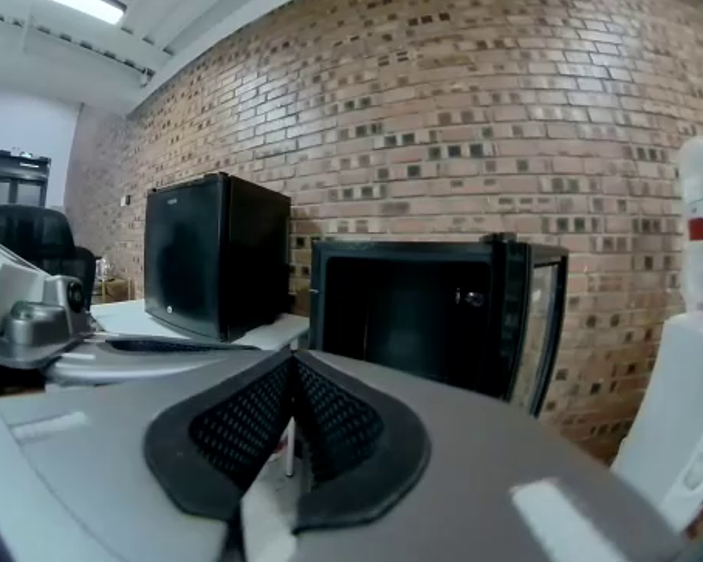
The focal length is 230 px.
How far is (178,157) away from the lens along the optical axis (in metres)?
1.10

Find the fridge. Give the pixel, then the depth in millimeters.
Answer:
(425, 305), 715 millimeters

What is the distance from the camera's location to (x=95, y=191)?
185.2 centimetres

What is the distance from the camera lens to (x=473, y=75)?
0.60 meters

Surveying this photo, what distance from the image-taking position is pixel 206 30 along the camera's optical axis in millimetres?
1006

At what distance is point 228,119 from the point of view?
93.6 cm

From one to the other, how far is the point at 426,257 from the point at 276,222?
0.54 metres

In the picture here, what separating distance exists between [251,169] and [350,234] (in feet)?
1.89

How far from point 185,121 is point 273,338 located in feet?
5.03

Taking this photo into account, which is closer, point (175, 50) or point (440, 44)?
point (440, 44)

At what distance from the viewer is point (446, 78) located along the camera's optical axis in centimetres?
62.7

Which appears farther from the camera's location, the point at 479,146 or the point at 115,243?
the point at 115,243

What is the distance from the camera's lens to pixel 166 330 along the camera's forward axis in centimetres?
58.1

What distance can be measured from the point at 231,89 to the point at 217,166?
1.560 ft

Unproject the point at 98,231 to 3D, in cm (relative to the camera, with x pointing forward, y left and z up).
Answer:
(183.9, 316.9, 49.8)

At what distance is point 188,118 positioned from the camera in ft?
3.42

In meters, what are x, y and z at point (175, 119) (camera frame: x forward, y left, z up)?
(1.091, 1.206, 1.123)

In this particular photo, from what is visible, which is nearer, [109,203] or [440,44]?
[440,44]
